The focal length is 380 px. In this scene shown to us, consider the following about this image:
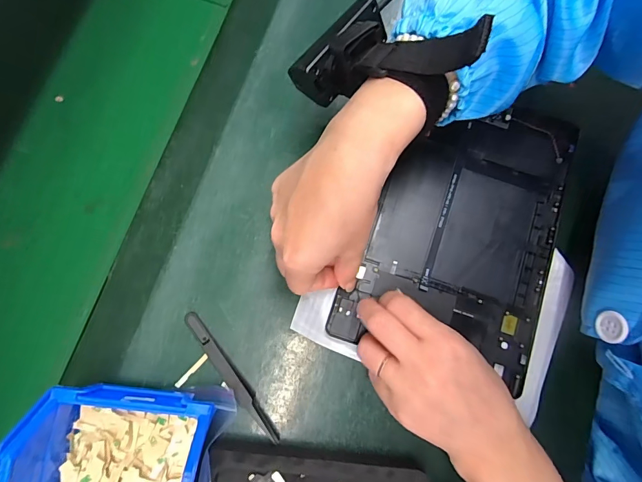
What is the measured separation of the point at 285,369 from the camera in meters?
0.292

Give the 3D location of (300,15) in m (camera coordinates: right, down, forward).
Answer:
(-0.019, -0.211, 0.357)

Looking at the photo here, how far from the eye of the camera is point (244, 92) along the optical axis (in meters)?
0.339

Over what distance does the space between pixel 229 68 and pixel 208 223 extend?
0.147 m

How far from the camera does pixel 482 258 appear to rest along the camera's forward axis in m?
0.310

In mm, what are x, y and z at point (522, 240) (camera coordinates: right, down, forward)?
(166, 0, 315)

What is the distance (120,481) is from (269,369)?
0.386ft

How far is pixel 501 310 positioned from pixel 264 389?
7.68 inches

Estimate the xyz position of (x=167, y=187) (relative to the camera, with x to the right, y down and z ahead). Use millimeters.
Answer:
(-126, -44, 313)

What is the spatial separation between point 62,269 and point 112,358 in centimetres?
9.4

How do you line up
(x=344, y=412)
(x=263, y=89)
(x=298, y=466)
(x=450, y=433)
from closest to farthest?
(x=450, y=433) → (x=298, y=466) → (x=344, y=412) → (x=263, y=89)

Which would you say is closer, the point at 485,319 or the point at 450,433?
the point at 450,433

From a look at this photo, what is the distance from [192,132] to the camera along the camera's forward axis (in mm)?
327

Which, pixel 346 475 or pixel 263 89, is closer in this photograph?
pixel 346 475

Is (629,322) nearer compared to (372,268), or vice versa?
(629,322)

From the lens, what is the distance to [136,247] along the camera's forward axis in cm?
30.3

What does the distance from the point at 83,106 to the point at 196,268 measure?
186mm

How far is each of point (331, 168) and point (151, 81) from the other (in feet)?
0.728

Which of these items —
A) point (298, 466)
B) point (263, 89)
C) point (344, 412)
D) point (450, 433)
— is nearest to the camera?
point (450, 433)

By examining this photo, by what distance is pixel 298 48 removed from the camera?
1.137 ft

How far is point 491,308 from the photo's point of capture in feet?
0.996

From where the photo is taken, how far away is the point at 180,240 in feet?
1.006

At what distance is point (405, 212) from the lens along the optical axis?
1.040 feet
